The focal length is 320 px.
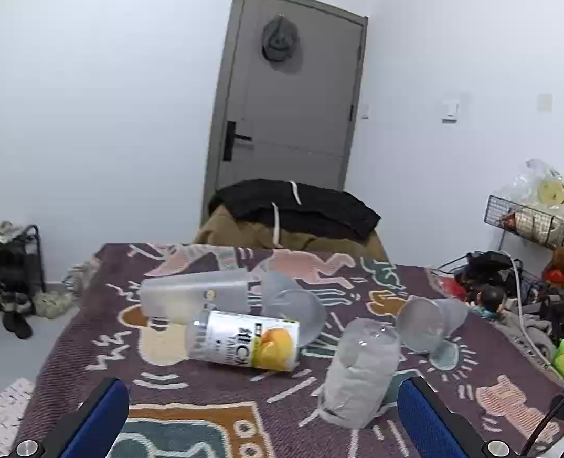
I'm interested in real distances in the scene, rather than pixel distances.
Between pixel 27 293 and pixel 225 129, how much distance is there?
151.4cm

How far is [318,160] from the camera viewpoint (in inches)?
79.75

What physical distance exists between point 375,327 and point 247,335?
0.140 metres

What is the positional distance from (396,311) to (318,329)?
0.252 m

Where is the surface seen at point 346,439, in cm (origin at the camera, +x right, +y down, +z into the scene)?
(6.8, 20.6, 26.9)

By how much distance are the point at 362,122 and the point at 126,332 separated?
1.900m

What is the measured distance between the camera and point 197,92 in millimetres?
1689

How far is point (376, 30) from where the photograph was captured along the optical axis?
1761 mm

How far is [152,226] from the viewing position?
5.973ft

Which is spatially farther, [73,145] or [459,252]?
[73,145]

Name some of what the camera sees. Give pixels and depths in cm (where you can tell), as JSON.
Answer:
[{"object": "printed cup", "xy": [245, 340], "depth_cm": 33.7}, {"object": "wire basket", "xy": [526, 224]}, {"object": "black jacket", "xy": [295, 214], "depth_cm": 94.4}, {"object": "clear ribbed plastic cup", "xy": [355, 374]}]

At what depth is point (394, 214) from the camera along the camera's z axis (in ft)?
5.295

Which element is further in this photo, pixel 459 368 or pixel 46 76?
pixel 46 76

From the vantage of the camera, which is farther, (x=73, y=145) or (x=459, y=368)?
(x=73, y=145)

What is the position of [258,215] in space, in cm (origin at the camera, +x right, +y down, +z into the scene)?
(-6.6, -3.7, 91.1)

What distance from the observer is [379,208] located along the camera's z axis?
174.5cm

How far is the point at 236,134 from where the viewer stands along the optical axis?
1.823 metres

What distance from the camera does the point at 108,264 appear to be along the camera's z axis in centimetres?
53.0
